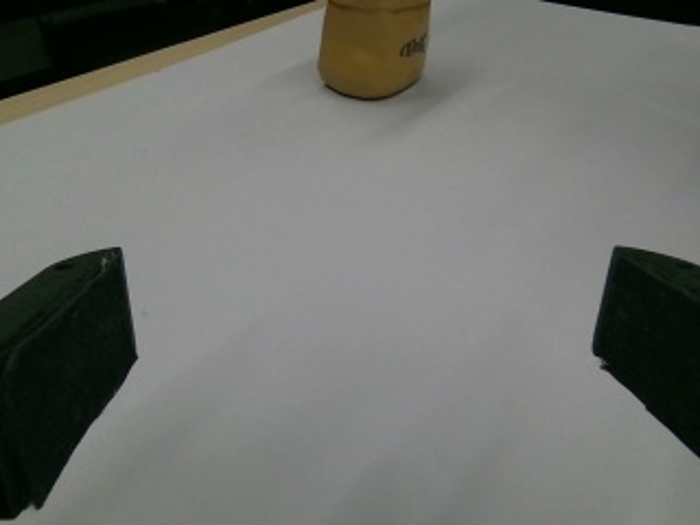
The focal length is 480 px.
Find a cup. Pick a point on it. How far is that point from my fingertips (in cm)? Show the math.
Where the fingertips would meet: pixel (372, 271), depth ≈ 11.2 cm
Cup: pixel (375, 44), depth ≈ 31.8 cm
Forward = object depth - fingertip depth = 31.8 - 11.2 = 20.6 cm
Right of the fingertips ≈ 2.0 cm
Down from the fingertips ≈ -14.8 cm
Straight-line distance = √(forward² + right² + down²) = √(20.6² + 2.0² + (-14.8)²) = 25.4 cm
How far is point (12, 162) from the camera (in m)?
0.290
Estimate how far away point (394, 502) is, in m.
0.142
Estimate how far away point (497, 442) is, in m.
0.156
